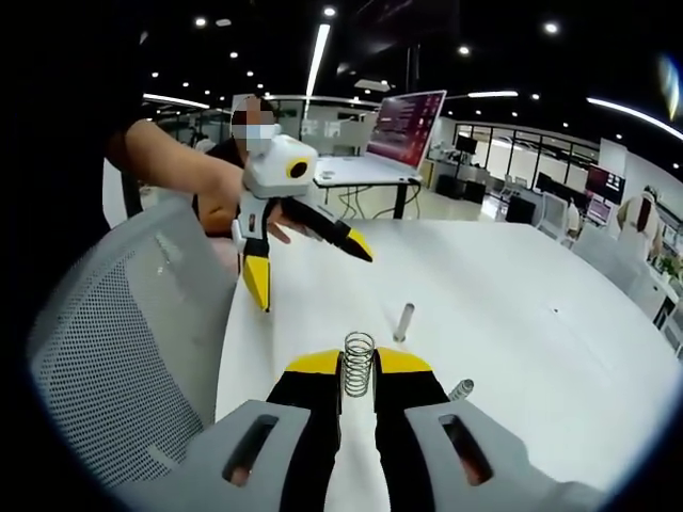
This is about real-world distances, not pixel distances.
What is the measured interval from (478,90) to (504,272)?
16.796ft

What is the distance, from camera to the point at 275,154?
8.22 inches

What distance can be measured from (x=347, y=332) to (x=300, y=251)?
23.1cm

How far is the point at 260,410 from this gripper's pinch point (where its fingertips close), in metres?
0.080

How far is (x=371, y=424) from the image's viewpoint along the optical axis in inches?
6.70

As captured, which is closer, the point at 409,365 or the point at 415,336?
the point at 409,365

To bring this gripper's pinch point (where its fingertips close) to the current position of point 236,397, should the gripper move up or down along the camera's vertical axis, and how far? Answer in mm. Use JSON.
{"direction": "down", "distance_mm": 88}

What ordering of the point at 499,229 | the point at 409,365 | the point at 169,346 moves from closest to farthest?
1. the point at 409,365
2. the point at 169,346
3. the point at 499,229

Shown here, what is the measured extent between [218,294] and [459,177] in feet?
17.490

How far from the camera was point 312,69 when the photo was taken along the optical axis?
3715mm

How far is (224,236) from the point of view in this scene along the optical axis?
2.582 ft

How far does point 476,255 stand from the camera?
20.63 inches

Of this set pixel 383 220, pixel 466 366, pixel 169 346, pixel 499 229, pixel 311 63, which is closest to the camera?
pixel 169 346

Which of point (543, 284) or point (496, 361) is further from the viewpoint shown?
point (543, 284)

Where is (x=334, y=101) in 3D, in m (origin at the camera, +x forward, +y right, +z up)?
(4.971, -0.407, 3.889)

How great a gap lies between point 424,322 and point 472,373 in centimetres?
10.7

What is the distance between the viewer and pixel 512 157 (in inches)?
168.44

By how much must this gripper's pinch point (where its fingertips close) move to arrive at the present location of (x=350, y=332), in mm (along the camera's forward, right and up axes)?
(156, -3, -44)

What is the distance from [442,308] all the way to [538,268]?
1.442 feet

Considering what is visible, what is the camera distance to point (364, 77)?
4105 mm

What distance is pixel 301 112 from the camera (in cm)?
495.9

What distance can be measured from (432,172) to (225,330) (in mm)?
5156

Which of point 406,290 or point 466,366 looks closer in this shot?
point 466,366

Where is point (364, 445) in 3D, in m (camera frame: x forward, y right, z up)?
(0.149, 0.013, -0.178)

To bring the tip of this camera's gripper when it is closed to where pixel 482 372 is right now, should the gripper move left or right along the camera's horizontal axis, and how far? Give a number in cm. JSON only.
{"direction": "right", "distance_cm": 16.5}

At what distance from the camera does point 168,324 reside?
7.00 inches

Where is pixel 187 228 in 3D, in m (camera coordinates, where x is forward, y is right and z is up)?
(0.262, -0.233, 0.032)
